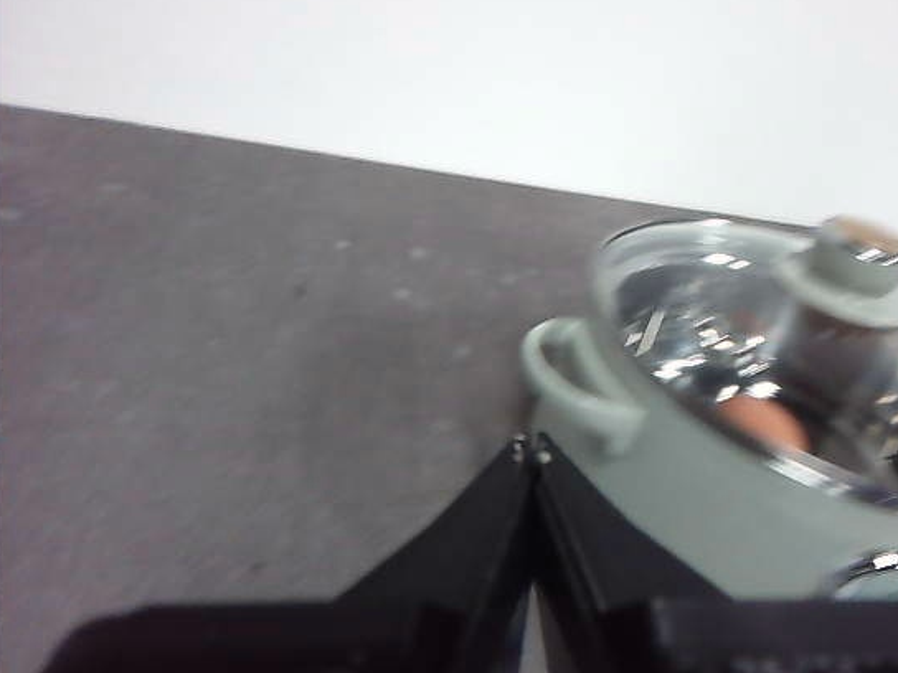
How far are the gripper fingertips from the egg located at x=763, y=416 in centimetres? Number only.
Answer:
29.3
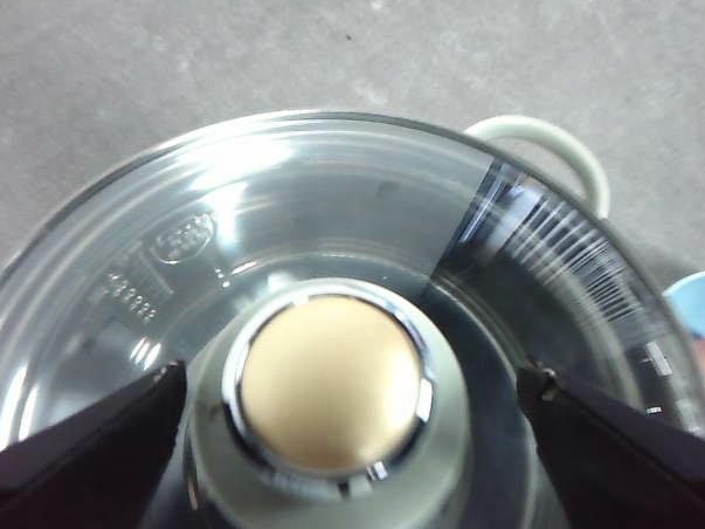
How far are the gripper fingertips from the knob located at x=336, y=383 in centimetres? Number only.
Answer:
1.3
